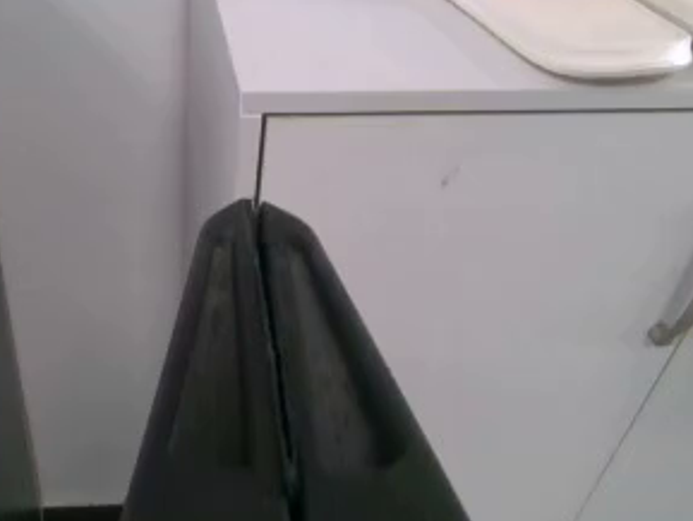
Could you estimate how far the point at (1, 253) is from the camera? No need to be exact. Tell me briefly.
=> Roughly 44 centimeters.
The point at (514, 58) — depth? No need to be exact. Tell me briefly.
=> Roughly 24 centimeters from the viewpoint.
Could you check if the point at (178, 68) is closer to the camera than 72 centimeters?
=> Yep
